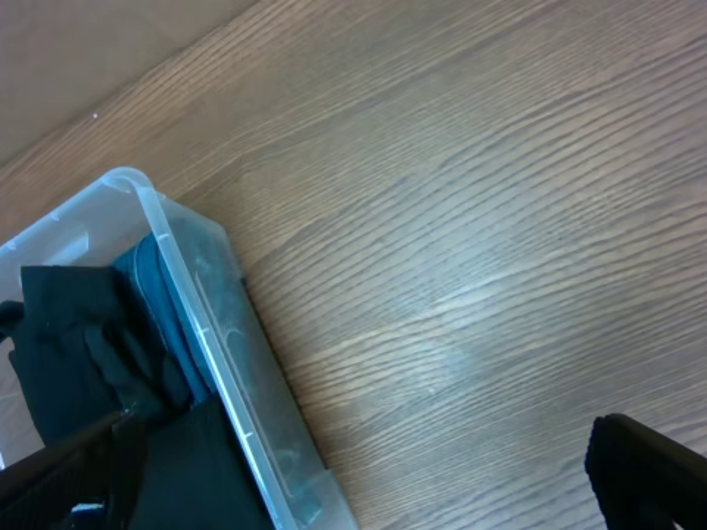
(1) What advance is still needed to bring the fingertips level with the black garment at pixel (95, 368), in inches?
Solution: Around 9.9 in.
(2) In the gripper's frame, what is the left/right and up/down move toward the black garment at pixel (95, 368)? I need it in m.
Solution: Left 0.229 m, down 0.174 m.
